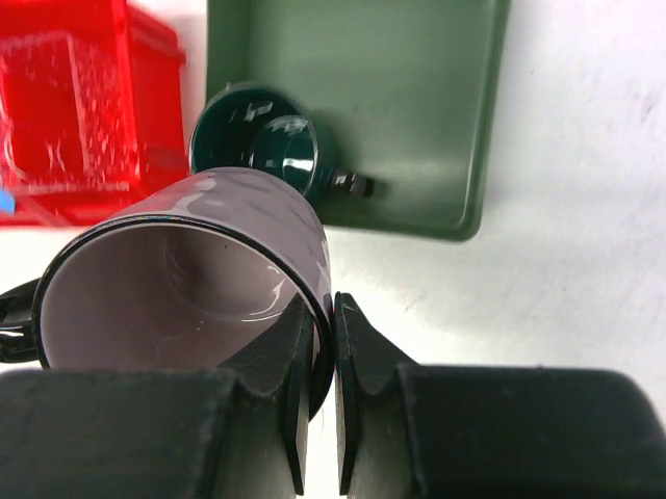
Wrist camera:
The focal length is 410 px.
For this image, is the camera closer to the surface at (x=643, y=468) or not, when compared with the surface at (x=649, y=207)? Yes.
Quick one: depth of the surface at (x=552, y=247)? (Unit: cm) 30.4 centimeters.
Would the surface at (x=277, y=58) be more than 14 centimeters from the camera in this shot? Yes.
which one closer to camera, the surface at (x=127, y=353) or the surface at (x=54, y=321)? The surface at (x=54, y=321).
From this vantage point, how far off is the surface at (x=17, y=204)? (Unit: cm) 36.0 centimeters.
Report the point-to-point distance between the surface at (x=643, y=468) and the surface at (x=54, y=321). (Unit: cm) 14.4 centimeters.
